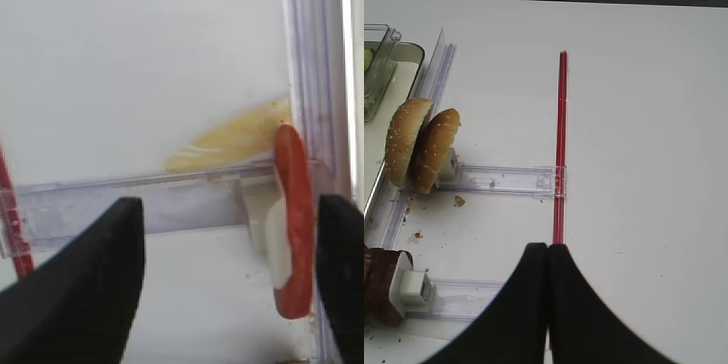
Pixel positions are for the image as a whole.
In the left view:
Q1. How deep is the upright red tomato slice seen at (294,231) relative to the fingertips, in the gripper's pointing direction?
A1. Counting only the direction the gripper points, the upright red tomato slice seen at (294,231) is ahead of the jaw tips by 7.3 centimeters.

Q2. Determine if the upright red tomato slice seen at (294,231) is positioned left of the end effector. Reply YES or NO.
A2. NO

